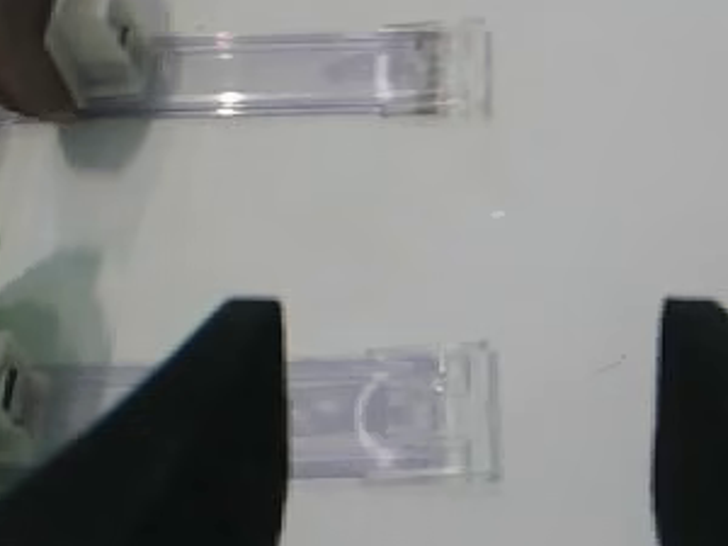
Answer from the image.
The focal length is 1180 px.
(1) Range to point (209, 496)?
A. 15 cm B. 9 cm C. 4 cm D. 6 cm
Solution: B.
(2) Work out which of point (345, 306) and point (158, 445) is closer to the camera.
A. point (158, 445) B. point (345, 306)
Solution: A.
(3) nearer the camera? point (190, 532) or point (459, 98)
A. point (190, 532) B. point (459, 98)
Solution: A.
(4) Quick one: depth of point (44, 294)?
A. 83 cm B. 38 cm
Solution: B.
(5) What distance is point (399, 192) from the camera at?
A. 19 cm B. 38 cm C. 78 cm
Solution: B.
